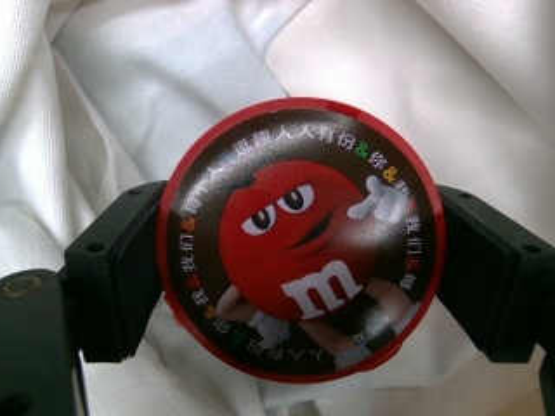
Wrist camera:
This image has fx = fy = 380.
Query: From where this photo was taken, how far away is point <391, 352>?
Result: 0.076 m
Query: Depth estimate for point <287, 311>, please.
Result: 0.073 m
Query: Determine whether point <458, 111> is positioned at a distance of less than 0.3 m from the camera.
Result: Yes
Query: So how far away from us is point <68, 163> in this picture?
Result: 0.141 m
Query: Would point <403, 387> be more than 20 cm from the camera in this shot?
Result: No
